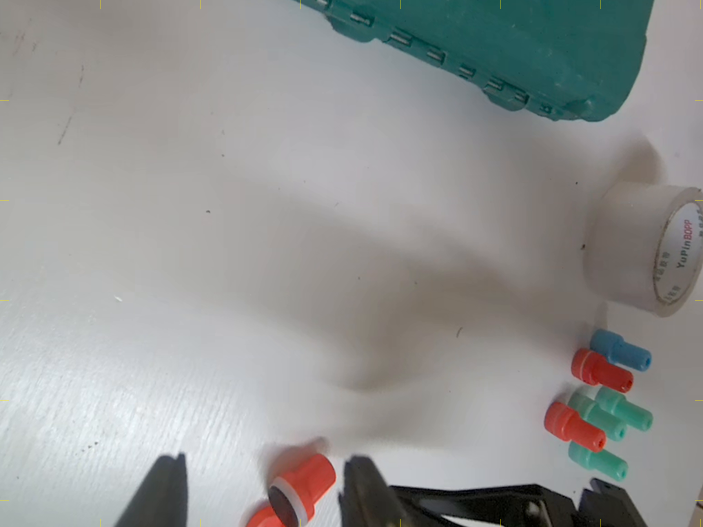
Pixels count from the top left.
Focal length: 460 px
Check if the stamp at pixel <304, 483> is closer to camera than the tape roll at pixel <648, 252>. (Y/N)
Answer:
Y
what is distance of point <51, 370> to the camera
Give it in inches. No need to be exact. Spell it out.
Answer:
seven inches
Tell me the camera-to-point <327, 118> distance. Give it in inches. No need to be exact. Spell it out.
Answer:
nine inches
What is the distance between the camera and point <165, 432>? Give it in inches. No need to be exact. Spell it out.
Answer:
nine inches
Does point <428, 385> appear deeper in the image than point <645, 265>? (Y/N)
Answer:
N
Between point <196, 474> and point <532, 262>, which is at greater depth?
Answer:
point <532, 262>
